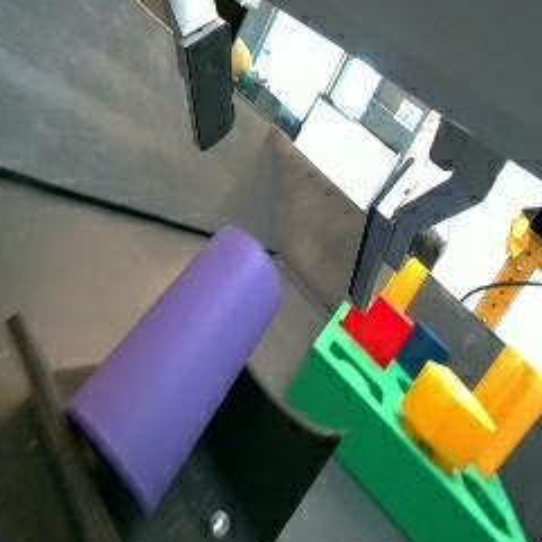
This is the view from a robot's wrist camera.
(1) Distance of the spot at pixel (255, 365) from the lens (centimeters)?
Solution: 34.1
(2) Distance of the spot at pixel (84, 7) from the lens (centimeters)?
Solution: 36.0
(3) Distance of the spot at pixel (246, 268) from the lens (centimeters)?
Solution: 17.7
